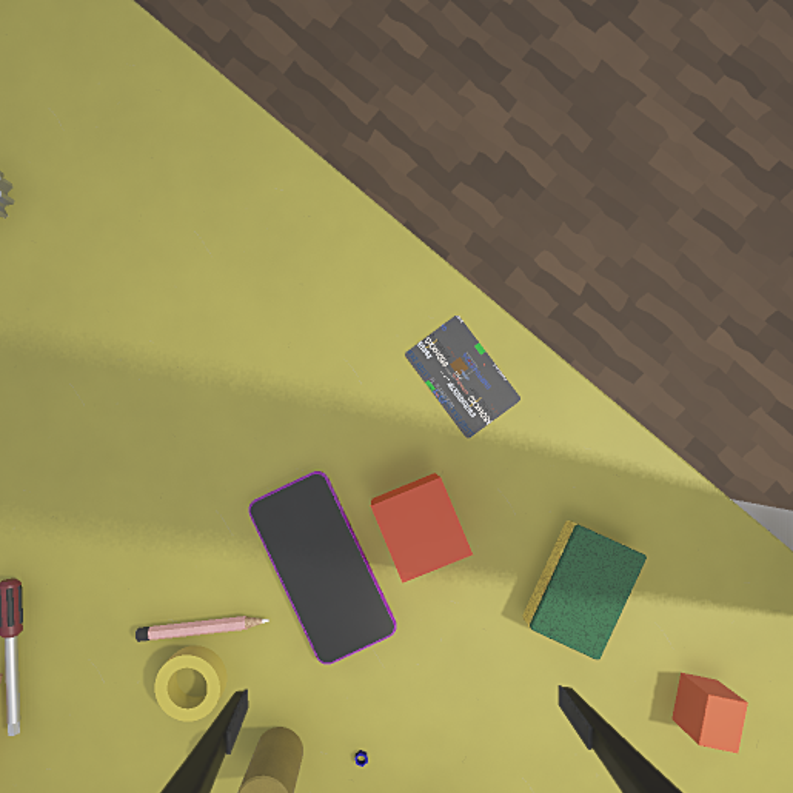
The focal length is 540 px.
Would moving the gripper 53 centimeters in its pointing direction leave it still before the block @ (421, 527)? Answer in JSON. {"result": false}
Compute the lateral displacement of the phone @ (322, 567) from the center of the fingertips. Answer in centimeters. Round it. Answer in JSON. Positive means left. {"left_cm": 4}
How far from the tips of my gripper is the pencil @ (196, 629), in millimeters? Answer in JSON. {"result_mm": 322}
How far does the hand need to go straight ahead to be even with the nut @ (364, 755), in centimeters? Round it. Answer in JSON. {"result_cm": 27}
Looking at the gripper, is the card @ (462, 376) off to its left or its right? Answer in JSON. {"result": "right"}
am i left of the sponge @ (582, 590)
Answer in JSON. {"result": true}
